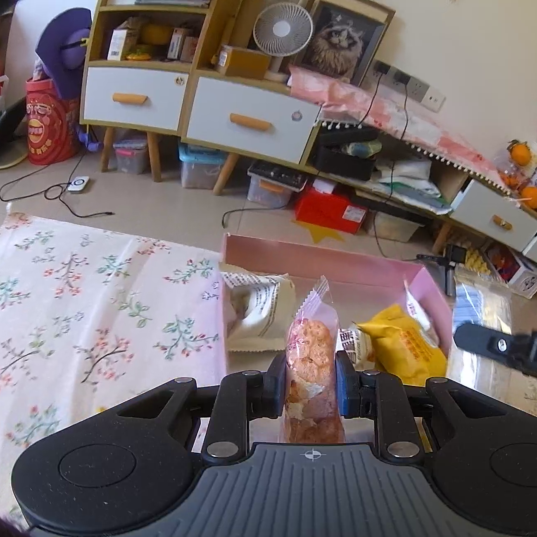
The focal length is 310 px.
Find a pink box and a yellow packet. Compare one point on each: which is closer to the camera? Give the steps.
Pink box: at (364, 284), depth ≈ 37.6 cm
Yellow packet: at (403, 353), depth ≈ 26.6 cm
Depths: 26.6 < 37.6
Closer: yellow packet
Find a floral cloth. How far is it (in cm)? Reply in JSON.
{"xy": [91, 317], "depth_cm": 21.9}
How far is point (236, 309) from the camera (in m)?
0.240
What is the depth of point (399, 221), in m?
1.102
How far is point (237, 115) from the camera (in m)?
0.765
